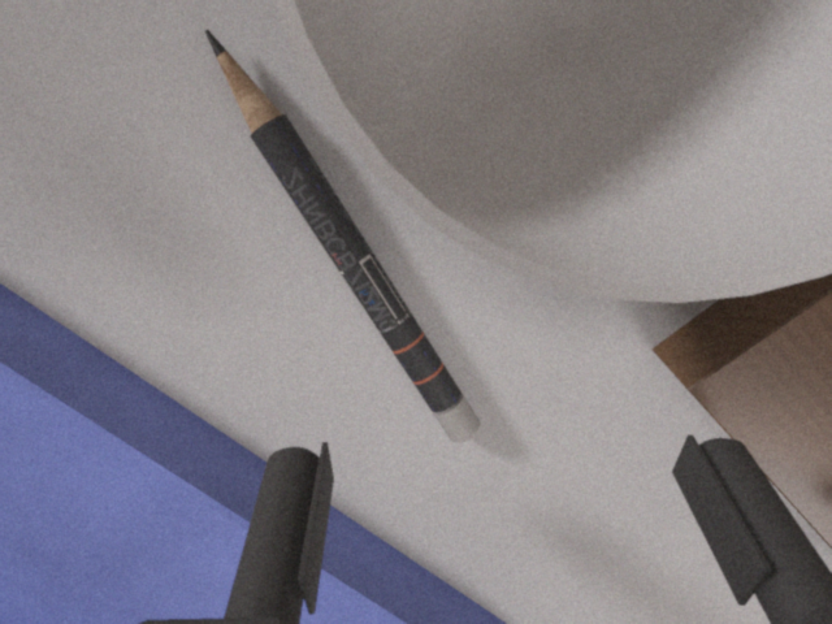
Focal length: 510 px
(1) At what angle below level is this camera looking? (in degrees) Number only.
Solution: 69
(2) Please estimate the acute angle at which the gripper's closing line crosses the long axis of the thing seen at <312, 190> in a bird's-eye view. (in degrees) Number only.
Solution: 60
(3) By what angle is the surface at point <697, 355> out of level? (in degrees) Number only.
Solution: 90
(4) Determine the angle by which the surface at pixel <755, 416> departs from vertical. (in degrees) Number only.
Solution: 90
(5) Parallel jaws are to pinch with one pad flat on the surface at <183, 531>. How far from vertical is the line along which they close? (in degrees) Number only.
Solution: 0
